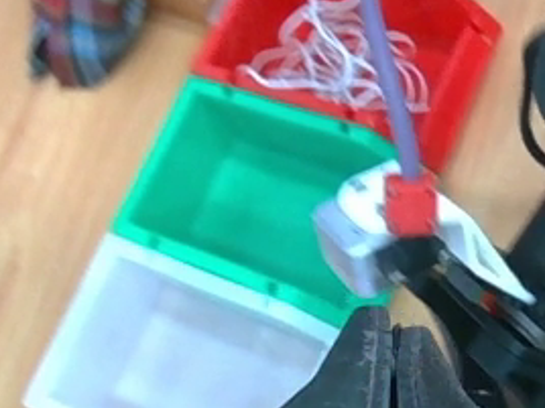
Under 48 centimeters from the camera, point (269, 165)?
A) Yes
B) No
Answer:
B)
What's the spatial distance between point (240, 204) and point (297, 275)?
A) 20.1 centimeters
B) 12.1 centimeters
C) 33.3 centimeters
D) 7.3 centimeters
Answer:
D)
Find the difference in distance from the camera, point (5, 5) versus point (240, 204).
A) 21.1 centimeters
B) 30.5 centimeters
C) 10.1 centimeters
D) 14.6 centimeters
Answer:
D)
How far is point (342, 143) away from point (90, 384)?
A) 74.0 centimeters
B) 23.6 centimeters
C) 41.8 centimeters
Answer:
B)
Distance of point (342, 143) from the lens?
A) 246.3 centimeters
B) 57.1 centimeters
C) 151.3 centimeters
D) 92.9 centimeters
Answer:
B)
